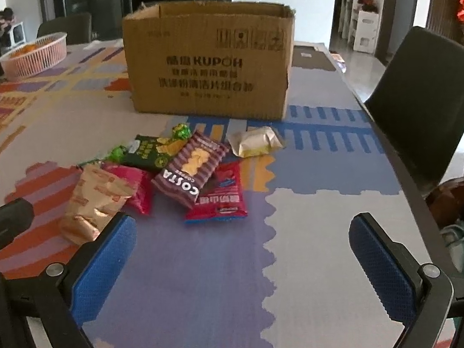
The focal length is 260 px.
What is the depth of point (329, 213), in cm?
24.8
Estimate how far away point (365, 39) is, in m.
3.259
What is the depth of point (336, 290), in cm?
17.8
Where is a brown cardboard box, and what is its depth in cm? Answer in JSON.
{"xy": [195, 57], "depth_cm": 33.1}
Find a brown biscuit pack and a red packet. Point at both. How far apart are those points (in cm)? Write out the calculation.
Brown biscuit pack: pixel (190, 168), depth ≈ 25.6 cm
Red packet: pixel (223, 201), depth ≈ 23.7 cm
Gap across the image ≈ 4.4 cm
Depth gap = 25.6 - 23.7 = 1.9 cm
Straight-line distance = √(gap across the image² + depth gap²) = √(4.4² + 1.9²) = 4.8 cm
